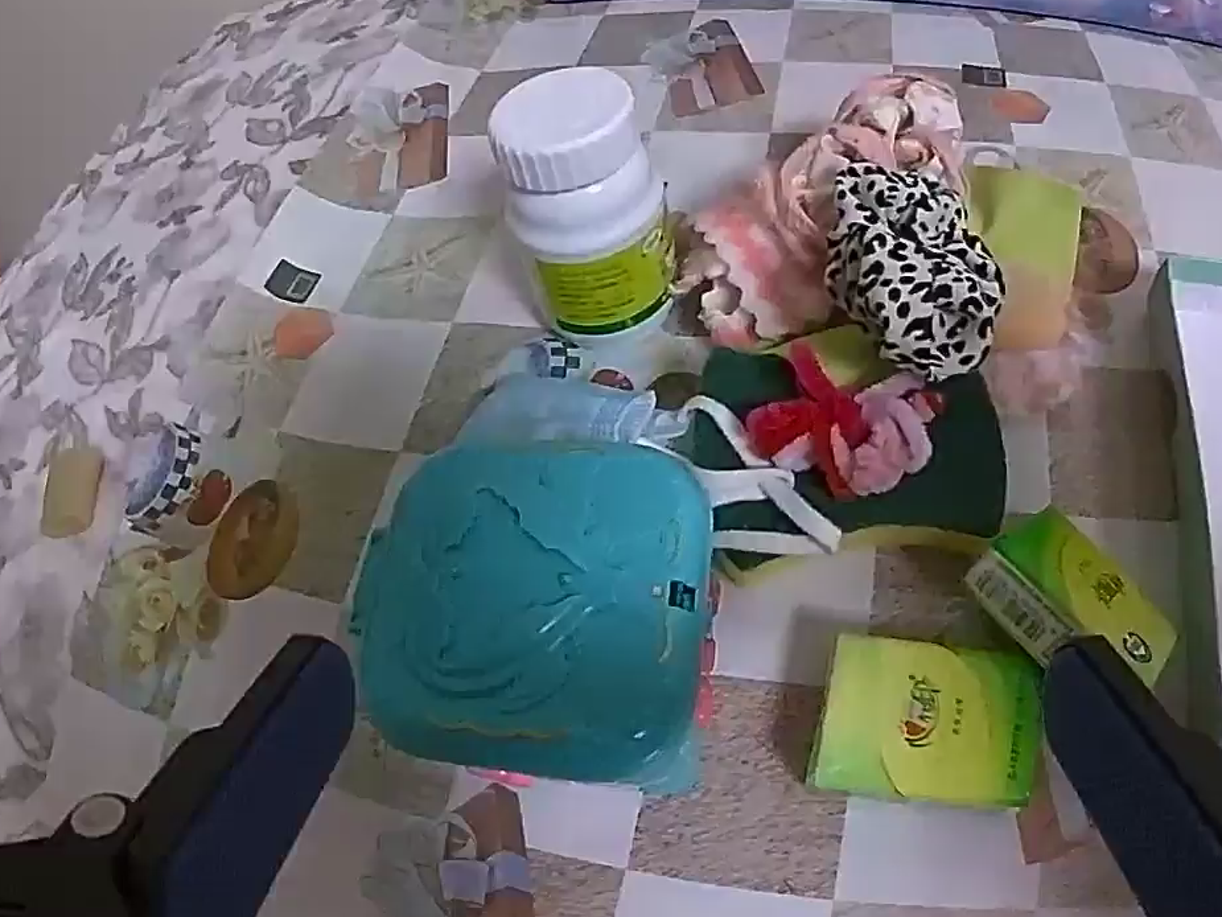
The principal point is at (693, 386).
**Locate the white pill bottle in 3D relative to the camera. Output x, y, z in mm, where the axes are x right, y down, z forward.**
(-37, -73, 261)

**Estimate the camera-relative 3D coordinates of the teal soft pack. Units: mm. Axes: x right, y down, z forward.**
(-37, 46, 172)

